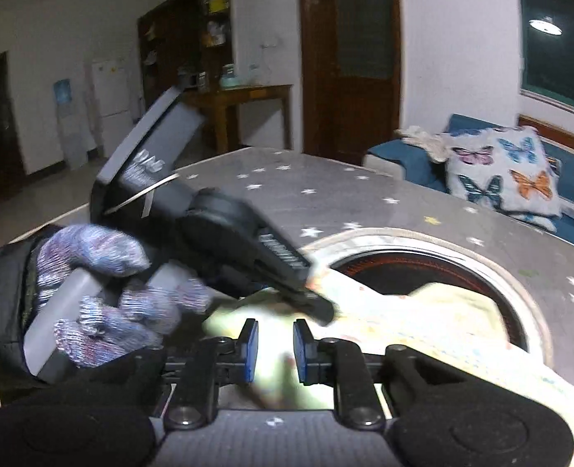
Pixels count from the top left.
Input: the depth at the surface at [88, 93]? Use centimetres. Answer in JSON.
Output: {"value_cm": 310.6}
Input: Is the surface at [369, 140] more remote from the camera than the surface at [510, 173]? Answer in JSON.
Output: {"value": true}
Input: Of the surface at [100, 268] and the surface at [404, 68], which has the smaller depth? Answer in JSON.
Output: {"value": "surface at [100, 268]"}
